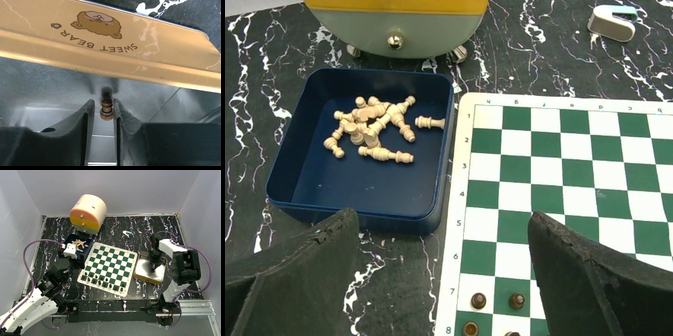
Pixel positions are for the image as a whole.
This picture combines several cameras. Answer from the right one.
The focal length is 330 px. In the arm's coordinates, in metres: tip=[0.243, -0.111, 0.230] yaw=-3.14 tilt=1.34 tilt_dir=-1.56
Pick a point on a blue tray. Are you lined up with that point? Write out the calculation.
Blue tray: at (359, 191)
Spot straight below the gripper: (454, 286)
Gap right in the picture: about -0.113 m
Gap up in the picture: about 0.110 m
Picture right, in the arm's axes = (cos(yaw), sin(yaw)) = (cos(-3.14), sin(-3.14)) = (-1.000, -0.002)
Picture up, in the arm's axes = (-sin(yaw), cos(yaw)) = (0.002, -1.000)
Move = gap right * picture right + gap up * picture up = -0.113 * (-1.000, -0.002) + 0.110 * (0.002, -1.000) = (0.113, -0.110) m
New position = tip + move = (0.243, -0.111) + (0.113, -0.110) = (0.356, -0.221) m
Distance to move = sqrt(0.113^2 + (-0.110)^2) = 0.158 m
Lined up (within 0.02 m)? 0.158 >= 0.02, so no
